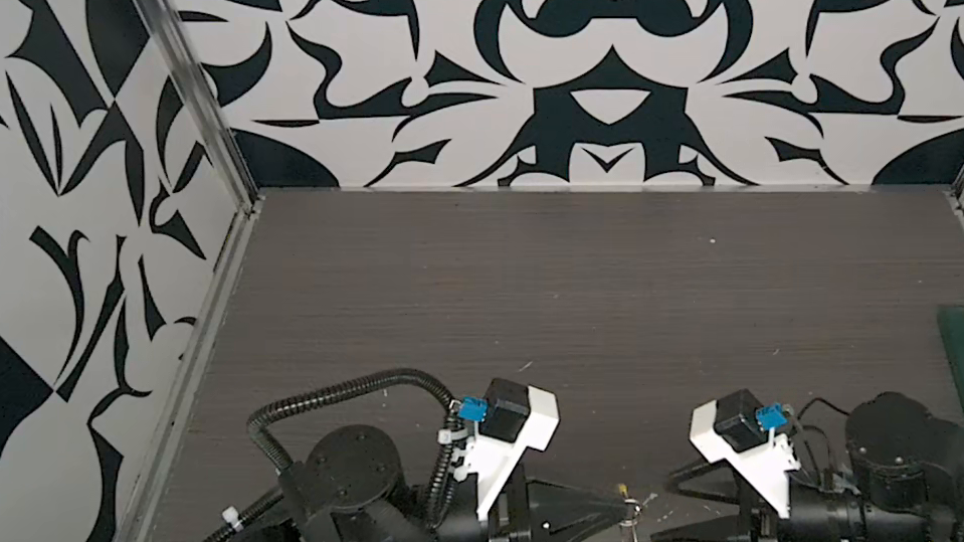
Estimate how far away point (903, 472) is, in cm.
46.8
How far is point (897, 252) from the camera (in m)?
1.190
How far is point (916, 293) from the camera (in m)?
1.130
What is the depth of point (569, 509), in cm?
53.7
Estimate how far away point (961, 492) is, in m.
0.477
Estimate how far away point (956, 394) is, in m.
1.004
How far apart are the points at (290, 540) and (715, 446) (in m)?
0.296
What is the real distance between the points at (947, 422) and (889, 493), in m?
0.058
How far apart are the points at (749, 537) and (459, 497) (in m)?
0.202
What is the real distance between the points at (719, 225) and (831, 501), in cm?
76.6
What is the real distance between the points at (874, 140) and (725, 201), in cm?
25.0
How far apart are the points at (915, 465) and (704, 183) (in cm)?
85.0
